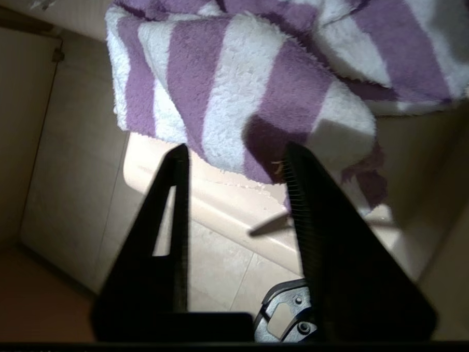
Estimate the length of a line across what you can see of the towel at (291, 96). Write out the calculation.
True size ≈ 20.8 cm
Endpoints: (114, 96), (466, 96)
Size in the image = 466 - 114 = 352 px
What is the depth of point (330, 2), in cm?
16.8
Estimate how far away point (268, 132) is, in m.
0.162
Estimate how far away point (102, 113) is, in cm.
150.1
